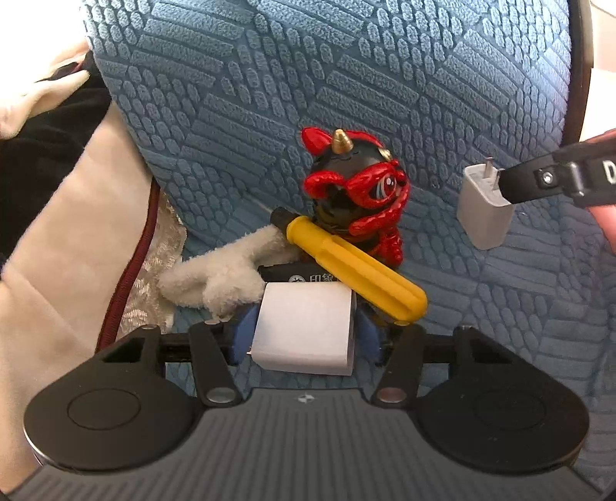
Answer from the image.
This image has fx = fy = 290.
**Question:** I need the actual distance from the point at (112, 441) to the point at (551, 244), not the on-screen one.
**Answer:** Roughly 251 millimeters

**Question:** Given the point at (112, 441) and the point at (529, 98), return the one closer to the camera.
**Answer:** The point at (112, 441)

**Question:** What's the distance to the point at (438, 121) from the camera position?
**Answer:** Roughly 176 millimeters

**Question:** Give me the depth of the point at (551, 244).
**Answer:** Roughly 155 millimeters

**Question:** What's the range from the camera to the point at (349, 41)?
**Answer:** Roughly 142 millimeters

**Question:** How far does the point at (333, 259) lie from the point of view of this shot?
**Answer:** Roughly 148 millimeters

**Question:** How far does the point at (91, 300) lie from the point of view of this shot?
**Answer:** Roughly 130 millimeters

